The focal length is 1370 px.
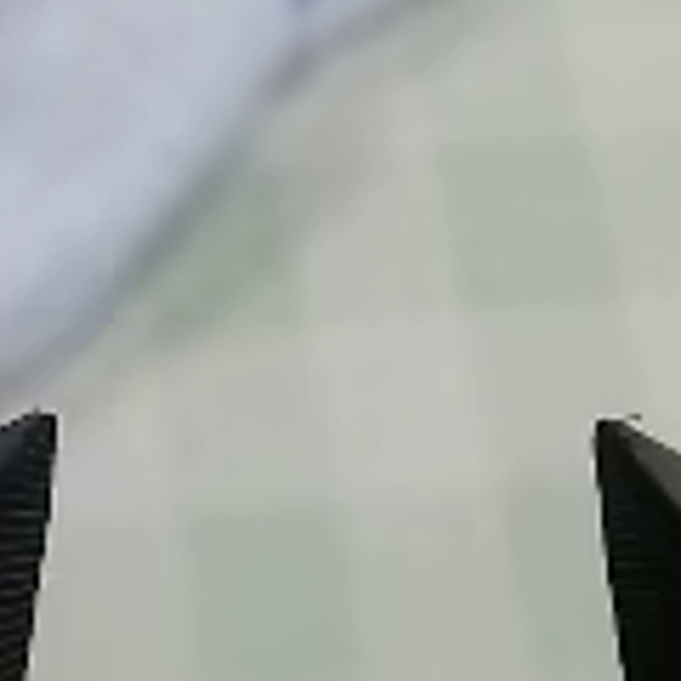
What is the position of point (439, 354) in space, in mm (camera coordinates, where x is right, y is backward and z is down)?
(24, -330, 3)

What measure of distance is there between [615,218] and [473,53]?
0.181 feet

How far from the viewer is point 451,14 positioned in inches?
13.40

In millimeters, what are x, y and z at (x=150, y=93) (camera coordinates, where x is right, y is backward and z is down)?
(-47, -334, -61)

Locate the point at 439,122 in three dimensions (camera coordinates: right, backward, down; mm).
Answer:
(25, -340, -55)

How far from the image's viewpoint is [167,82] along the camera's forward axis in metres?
0.334

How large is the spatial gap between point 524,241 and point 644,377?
4.3 cm

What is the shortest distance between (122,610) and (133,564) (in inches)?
0.42

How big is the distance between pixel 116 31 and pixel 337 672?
0.164 m

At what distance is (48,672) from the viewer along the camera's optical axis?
324mm

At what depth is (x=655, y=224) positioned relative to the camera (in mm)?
333

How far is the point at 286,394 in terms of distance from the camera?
0.329 meters

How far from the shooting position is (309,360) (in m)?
0.330

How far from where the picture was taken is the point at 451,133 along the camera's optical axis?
339mm

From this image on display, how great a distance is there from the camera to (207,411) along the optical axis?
0.329m

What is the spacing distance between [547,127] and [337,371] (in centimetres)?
8.1

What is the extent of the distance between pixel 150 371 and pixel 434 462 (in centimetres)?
7.1

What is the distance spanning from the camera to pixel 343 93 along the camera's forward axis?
1.117ft
